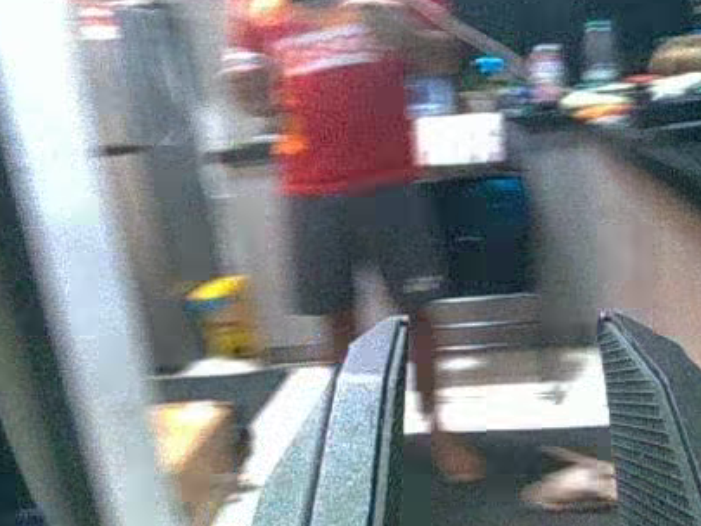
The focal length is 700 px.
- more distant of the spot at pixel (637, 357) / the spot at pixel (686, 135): the spot at pixel (686, 135)
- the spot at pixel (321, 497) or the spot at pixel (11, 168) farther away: the spot at pixel (11, 168)
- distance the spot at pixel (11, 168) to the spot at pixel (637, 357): 43 inches
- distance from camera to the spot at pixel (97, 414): 46 inches
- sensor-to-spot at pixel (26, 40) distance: 42 inches
